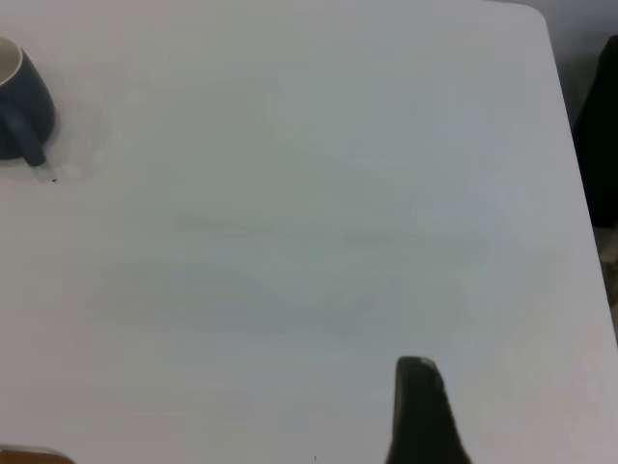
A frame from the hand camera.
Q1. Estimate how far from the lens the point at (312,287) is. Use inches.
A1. ~20.0 inches.

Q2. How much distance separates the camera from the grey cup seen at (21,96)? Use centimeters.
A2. ~51.6 centimeters.

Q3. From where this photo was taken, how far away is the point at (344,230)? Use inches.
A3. ~21.2 inches.

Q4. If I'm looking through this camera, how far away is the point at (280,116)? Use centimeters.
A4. ~60.7 centimeters.

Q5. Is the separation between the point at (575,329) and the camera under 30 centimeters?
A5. No.

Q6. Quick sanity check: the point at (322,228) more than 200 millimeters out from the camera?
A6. Yes.

